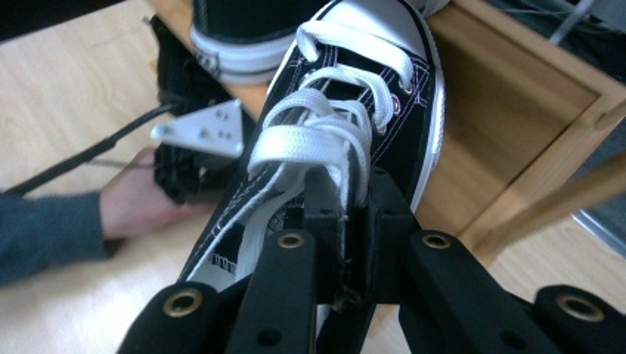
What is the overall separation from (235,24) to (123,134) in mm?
164

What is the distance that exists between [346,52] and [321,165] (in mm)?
69

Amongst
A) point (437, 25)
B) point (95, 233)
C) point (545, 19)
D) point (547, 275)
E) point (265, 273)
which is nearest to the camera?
point (265, 273)

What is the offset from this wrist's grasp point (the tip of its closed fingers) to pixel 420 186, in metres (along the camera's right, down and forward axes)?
(0.036, -0.002, 0.020)

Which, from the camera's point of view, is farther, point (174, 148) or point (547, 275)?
point (547, 275)

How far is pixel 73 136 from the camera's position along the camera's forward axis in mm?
412

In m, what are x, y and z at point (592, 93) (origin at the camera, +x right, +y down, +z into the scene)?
(0.204, -0.060, 0.232)

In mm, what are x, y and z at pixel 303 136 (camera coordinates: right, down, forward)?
(-3, -12, 94)

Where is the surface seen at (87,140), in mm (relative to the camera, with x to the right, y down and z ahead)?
(-289, -46, 410)

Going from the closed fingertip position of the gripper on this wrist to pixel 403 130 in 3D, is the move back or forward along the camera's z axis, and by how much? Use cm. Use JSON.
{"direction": "forward", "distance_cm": 2.0}

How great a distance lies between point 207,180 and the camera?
28.9cm

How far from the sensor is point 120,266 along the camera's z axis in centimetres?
33.7

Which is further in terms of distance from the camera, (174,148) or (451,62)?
(174,148)

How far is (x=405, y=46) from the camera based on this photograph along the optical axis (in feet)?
0.459

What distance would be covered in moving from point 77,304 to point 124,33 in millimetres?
413

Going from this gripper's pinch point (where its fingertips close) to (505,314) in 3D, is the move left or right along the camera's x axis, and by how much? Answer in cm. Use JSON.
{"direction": "right", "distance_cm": 2.3}

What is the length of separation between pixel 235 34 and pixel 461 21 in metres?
0.195

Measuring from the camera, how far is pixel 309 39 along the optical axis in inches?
5.75

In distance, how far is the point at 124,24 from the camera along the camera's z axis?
52.1 centimetres

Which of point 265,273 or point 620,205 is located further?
point 620,205

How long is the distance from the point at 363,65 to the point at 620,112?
0.619ft

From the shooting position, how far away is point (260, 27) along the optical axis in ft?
0.602

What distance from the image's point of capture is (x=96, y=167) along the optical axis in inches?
15.43

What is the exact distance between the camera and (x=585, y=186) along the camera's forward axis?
0.357 feet

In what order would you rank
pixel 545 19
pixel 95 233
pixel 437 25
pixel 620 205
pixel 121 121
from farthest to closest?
pixel 545 19 → pixel 620 205 → pixel 121 121 → pixel 95 233 → pixel 437 25

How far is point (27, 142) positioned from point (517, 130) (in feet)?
1.750

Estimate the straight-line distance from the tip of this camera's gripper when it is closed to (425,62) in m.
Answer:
0.074
